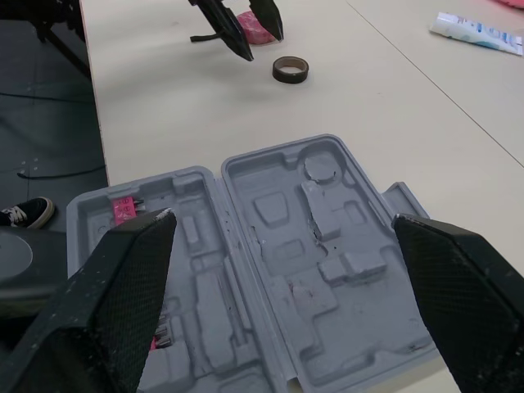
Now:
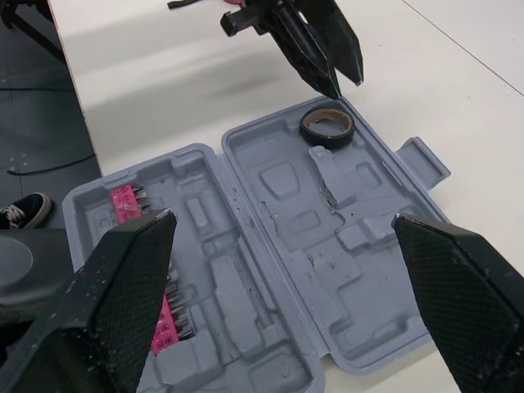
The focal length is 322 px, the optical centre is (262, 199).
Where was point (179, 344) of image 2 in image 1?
[156, 351]
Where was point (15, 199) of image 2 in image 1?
[20, 201]
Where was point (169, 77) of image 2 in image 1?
[182, 103]
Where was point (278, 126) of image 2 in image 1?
[277, 159]
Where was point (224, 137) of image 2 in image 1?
[225, 163]
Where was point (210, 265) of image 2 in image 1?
[195, 280]
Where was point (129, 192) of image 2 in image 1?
[130, 204]
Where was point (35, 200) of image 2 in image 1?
[39, 204]
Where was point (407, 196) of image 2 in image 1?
[388, 236]
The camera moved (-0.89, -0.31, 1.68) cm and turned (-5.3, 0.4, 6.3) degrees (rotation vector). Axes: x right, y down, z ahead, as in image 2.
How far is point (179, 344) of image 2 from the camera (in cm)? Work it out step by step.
Match in image 1: (156, 351)
Lens distortion: small
Without the rotation = (156, 351) rotated by (5.3, -0.4, -6.3) degrees = (173, 327)
Parallax in y = 327 - 344 = -17 px
Pixels from centre = 327 - 199 = 128 px
Depth = (focal length * move down - pixels from centre * move ahead) / parallax = (322 * (-0.31) - 128 * 1.68) / (-17) = (-99.82 - 215.04) / (-17) = -314.86 / (-17) = 18.5 cm
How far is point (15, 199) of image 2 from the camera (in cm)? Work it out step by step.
Match in image 1: (20, 201)
Lens distortion: small
Without the rotation = (20, 201) rotated by (5.3, -0.4, -6.3) degrees = (17, 198)
Parallax in x = 17 - 15 = 2 px, too small to triangulate
Depth by eye: about 112.2 cm
